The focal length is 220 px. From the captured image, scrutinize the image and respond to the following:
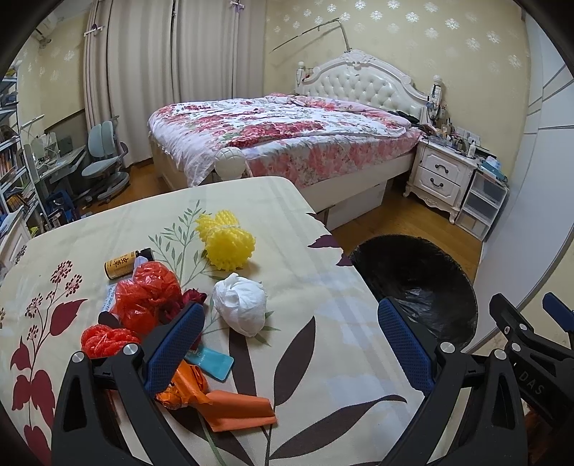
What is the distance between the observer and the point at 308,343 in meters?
0.185

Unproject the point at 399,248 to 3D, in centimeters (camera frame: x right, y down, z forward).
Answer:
(23.4, 1.6, 42.4)

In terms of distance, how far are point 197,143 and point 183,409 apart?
0.736 meters

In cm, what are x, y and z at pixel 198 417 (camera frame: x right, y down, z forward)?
(-7.1, 14.0, 12.1)

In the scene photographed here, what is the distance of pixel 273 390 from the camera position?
0.149 metres

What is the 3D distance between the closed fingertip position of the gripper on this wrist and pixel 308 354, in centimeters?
8.2

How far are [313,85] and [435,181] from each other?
1.933m

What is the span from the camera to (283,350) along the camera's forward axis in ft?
0.583

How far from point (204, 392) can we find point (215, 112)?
1593mm

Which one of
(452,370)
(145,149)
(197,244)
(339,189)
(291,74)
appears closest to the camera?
(452,370)

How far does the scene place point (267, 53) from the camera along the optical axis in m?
2.382

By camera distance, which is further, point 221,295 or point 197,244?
point 197,244

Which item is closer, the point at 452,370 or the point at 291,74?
the point at 452,370

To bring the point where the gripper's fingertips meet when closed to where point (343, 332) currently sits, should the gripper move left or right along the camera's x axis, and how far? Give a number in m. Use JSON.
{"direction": "right", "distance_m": 0.054}

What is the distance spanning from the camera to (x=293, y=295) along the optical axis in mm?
226

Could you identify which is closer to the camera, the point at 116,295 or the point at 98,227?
the point at 116,295

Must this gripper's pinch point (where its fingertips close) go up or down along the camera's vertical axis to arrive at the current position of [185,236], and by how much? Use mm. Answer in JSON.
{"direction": "up", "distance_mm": 41}

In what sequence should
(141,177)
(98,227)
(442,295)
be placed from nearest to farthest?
1. (98,227)
2. (442,295)
3. (141,177)

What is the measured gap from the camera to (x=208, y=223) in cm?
24.1

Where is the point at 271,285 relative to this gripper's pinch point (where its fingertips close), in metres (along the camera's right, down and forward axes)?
(-0.018, 0.013, 0.104)

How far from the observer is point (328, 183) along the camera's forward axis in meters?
0.978

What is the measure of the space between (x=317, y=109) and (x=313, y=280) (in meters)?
1.595

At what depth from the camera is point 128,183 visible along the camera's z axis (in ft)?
6.208

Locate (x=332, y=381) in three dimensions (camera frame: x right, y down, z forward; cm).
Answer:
(3.8, 12.0, 15.7)

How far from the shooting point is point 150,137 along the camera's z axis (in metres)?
1.526

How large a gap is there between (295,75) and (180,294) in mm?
3314

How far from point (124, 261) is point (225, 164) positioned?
419 mm
